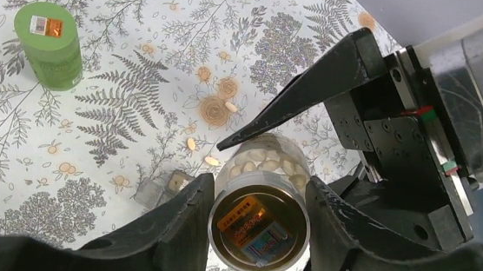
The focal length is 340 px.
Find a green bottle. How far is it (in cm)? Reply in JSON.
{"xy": [46, 29], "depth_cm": 30.8}
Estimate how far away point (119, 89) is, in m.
0.426
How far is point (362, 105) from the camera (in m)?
0.189
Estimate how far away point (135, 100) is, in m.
0.432
